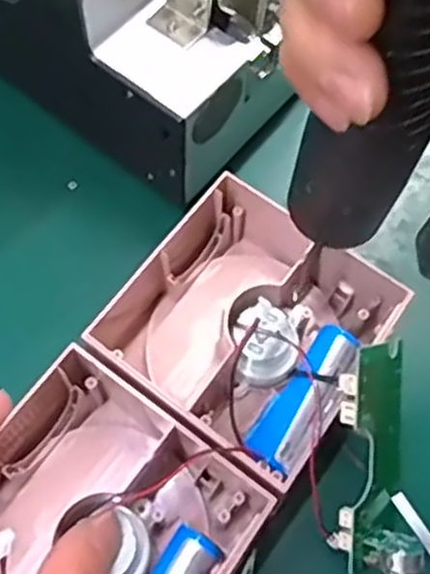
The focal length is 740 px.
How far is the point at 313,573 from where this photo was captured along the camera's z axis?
312mm

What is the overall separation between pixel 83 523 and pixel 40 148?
0.203 metres

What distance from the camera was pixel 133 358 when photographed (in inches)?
13.34

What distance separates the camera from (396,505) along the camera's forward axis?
1.041 ft

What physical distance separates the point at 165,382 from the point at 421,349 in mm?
120

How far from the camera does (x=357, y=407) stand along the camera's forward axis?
0.291m

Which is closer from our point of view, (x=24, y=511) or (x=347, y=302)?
(x=24, y=511)

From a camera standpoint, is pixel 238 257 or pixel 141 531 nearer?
pixel 141 531

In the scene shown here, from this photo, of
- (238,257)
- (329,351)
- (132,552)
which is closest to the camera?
(132,552)

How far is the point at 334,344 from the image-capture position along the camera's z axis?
32.4 cm

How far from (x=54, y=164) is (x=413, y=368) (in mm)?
208

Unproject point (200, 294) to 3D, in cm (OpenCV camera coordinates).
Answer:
(-0.7, 0.3, 35.2)

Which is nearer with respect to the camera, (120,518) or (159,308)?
(120,518)

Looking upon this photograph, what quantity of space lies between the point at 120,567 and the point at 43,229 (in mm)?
174

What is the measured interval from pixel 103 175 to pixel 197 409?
142 millimetres

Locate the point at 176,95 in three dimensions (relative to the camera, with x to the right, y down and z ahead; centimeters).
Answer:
(-1.7, -8.2, 30.9)

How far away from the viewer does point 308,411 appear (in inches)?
12.25

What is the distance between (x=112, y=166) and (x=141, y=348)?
10.4cm

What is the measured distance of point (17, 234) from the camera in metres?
0.381

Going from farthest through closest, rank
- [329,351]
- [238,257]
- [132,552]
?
[238,257], [329,351], [132,552]

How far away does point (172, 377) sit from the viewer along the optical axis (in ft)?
1.095

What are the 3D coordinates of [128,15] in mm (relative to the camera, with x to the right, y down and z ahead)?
(-39, -121, 318)

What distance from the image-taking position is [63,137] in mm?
392
